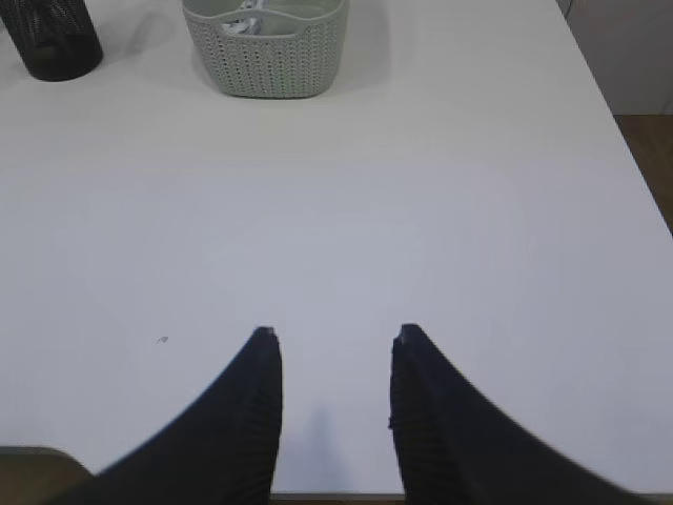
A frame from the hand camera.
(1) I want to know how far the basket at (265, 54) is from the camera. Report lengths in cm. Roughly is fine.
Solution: It's roughly 47 centimetres from the lens.
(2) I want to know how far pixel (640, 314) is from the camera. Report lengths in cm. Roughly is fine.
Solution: It's roughly 38 centimetres from the lens.
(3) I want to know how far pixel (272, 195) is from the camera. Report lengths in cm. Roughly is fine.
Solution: It's roughly 45 centimetres from the lens.
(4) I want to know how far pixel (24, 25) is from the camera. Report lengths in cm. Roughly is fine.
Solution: It's roughly 50 centimetres from the lens.
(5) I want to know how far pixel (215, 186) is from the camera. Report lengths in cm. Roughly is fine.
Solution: It's roughly 45 centimetres from the lens.
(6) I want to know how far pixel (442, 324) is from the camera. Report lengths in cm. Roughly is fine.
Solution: It's roughly 37 centimetres from the lens.
